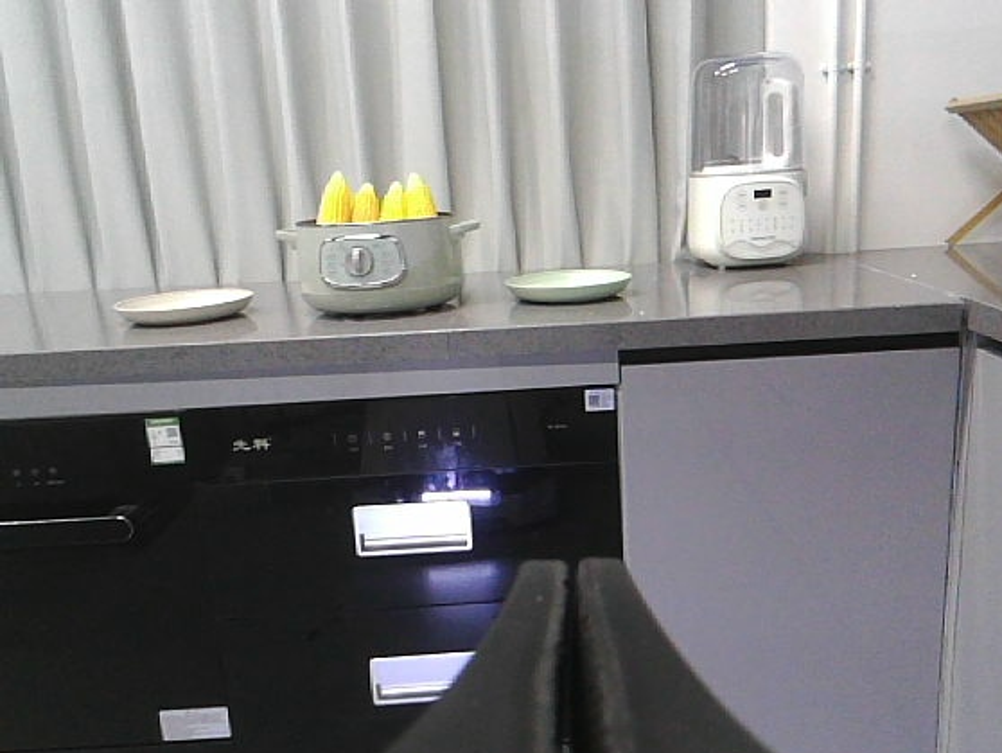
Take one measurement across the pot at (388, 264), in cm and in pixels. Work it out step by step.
Actual size: about 22.8 cm
Opposite edges: (298, 269), (460, 261)
Size in pixels = sqrt((460 - 298)^2 + (269 - 261)^2) = 162 px
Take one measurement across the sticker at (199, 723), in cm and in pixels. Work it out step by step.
Actual size: about 9.8 cm
Opposite edges: (161, 726), (229, 721)
Size in pixels = sqrt((229 - 161)^2 + (726 - 721)^2) = 68 px
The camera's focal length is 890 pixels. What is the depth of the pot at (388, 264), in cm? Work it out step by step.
Depth = focal length * actual size / size in pixels = 890 * 22.8 / 162 = 125.3 cm
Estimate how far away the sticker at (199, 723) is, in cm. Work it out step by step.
Depth = focal length * actual size / size in pixels = 890 * 9.8 / 68 = 128.3 cm
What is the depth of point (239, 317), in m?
1.348
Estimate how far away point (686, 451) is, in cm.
122.0
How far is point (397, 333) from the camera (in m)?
1.161
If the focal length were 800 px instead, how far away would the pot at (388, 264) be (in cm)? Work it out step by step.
Depth = focal length * actual size / size in pixels = 800 * 22.8 / 162 = 112.6 cm
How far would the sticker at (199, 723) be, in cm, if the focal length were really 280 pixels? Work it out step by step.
Depth = focal length * actual size / size in pixels = 280 * 9.8 / 68 = 40.4 cm
